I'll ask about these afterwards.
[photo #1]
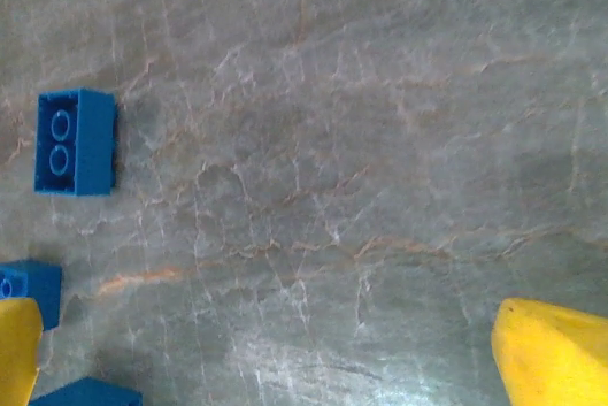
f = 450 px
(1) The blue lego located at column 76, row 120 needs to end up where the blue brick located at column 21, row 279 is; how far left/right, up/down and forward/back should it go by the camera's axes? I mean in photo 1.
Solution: left: 3 cm, down: 8 cm and forward: 1 cm
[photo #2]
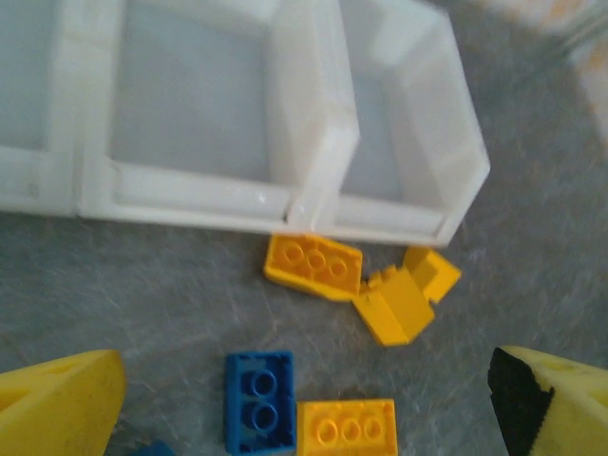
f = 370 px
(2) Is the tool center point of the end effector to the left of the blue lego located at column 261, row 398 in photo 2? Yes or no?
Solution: no
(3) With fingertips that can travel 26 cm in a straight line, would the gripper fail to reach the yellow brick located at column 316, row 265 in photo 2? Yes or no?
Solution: no
